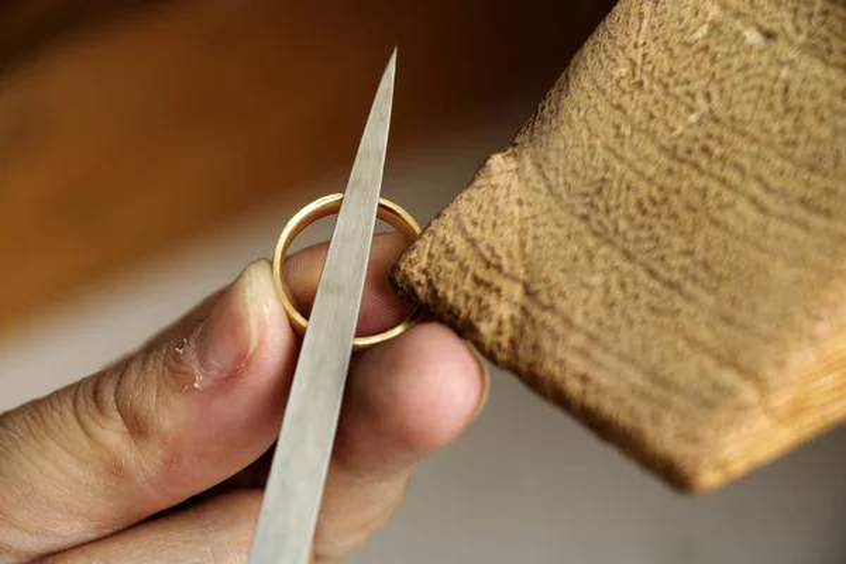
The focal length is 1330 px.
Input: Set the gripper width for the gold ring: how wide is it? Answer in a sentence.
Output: I'd say 0.8 inches.
